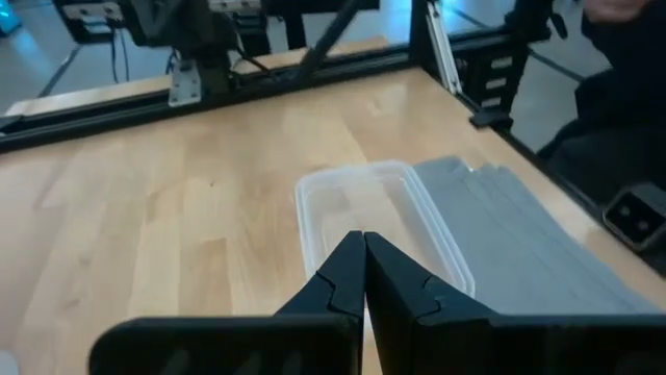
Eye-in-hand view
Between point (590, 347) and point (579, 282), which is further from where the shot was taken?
point (579, 282)
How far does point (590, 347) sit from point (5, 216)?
22.4 inches
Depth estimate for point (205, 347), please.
1.4 inches
